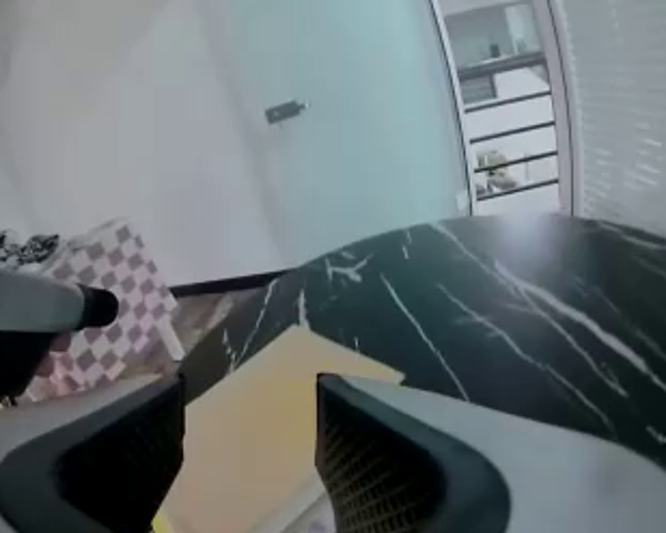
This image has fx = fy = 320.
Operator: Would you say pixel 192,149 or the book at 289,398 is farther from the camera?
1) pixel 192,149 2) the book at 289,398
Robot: 1
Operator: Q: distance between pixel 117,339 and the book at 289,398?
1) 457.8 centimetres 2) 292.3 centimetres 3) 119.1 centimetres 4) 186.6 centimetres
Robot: 3
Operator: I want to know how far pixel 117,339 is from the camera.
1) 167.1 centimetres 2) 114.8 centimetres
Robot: 2
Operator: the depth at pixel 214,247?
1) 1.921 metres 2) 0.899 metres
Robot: 1
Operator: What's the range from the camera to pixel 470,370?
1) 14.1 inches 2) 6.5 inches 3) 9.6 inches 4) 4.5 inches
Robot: 1
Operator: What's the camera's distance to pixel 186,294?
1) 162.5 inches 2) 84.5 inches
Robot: 2
